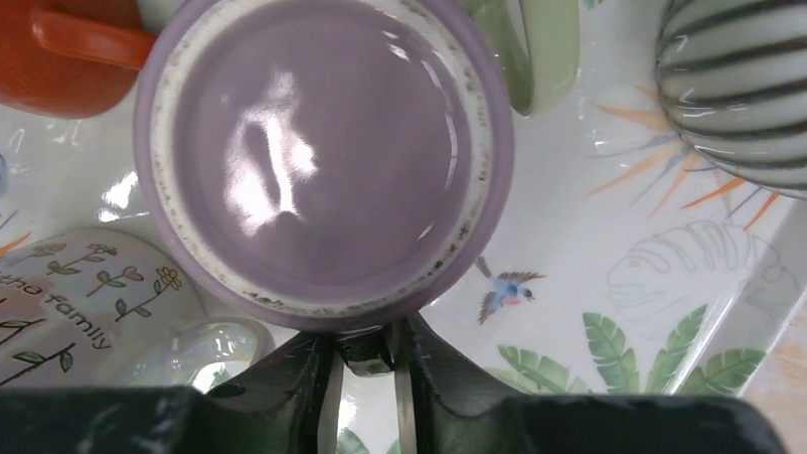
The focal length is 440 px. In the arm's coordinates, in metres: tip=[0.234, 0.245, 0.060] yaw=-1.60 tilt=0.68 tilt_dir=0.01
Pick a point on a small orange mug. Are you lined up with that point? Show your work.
Small orange mug: pixel (49, 54)
Going straight down, the gripper lands at: (369, 304)
Offset right in the picture: about -0.099 m
Offset up in the picture: about 0.080 m
Picture right, in the arm's axes = (cos(yaw), sin(yaw)) = (cos(-1.60), sin(-1.60)) = (-0.029, -1.000)
Picture up, in the arm's axes = (-sin(yaw), cos(yaw)) = (1.000, -0.029)
Move = offset right * picture right + offset up * picture up = -0.099 * (-0.029, -1.000) + 0.080 * (1.000, -0.029) = (0.083, 0.097) m
Target = tip + move = (0.234, 0.245) + (0.083, 0.097) = (0.317, 0.342) m
Distance to move = sqrt(0.083^2 + 0.097^2) = 0.128 m
Lined up (within 0.02 m)? 0.128 >= 0.02, so no
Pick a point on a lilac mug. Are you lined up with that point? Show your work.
Lilac mug: pixel (325, 131)
Going straight down, the gripper lands at: (369, 304)
Offset right in the picture: about -0.008 m
Offset up in the picture: about 0.055 m
Picture right, in the arm's axes = (cos(yaw), sin(yaw)) = (cos(-1.60), sin(-1.60)) = (-0.029, -1.000)
Picture up, in the arm's axes = (-sin(yaw), cos(yaw)) = (1.000, -0.029)
Move = offset right * picture right + offset up * picture up = -0.008 * (-0.029, -1.000) + 0.055 * (1.000, -0.029) = (0.055, 0.006) m
Target = tip + move = (0.234, 0.245) + (0.055, 0.006) = (0.289, 0.251) m
Distance to move = sqrt(0.055^2 + 0.006^2) = 0.055 m
Lined up (within 0.02 m)? 0.055 >= 0.02, so no
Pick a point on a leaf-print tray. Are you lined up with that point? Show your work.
Leaf-print tray: pixel (630, 291)
Going straight down, the gripper lands at: (369, 304)
Offset right in the picture: about 0.112 m
Offset up in the picture: about -0.006 m, ignoring height (the point only appears above the landing spot because of the viewpoint)
Picture right, in the arm's axes = (cos(yaw), sin(yaw)) = (cos(-1.60), sin(-1.60)) = (-0.029, -1.000)
Picture up, in the arm's axes = (-sin(yaw), cos(yaw)) = (1.000, -0.029)
Move = offset right * picture right + offset up * picture up = 0.112 * (-0.029, -1.000) + (-0.006) * (1.000, -0.029) = (-0.009, -0.112) m
Target = tip + move = (0.234, 0.245) + (-0.009, -0.112) = (0.225, 0.133) m
Distance to move = sqrt((-0.009)^2 + (-0.112)^2) = 0.112 m
Lined up (within 0.02 m)? 0.112 >= 0.02, so no
